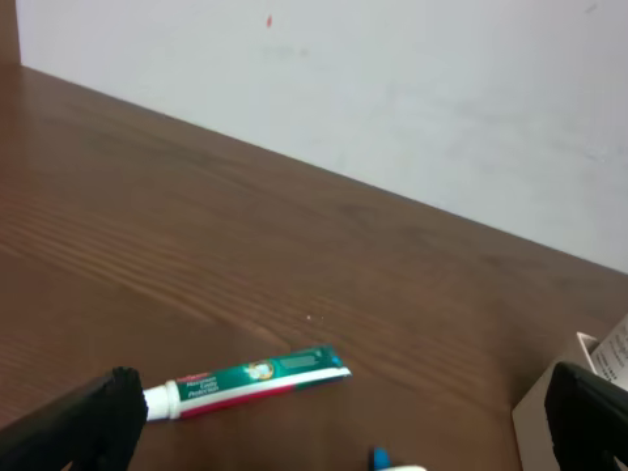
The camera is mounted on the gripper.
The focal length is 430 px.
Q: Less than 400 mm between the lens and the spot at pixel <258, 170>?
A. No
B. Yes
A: A
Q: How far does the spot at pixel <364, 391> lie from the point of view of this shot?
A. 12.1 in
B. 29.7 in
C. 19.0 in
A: A
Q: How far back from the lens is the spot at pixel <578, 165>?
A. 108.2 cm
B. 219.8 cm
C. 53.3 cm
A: C
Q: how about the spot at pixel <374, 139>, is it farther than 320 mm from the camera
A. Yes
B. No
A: A
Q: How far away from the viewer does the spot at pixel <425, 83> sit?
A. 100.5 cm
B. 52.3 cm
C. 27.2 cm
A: B
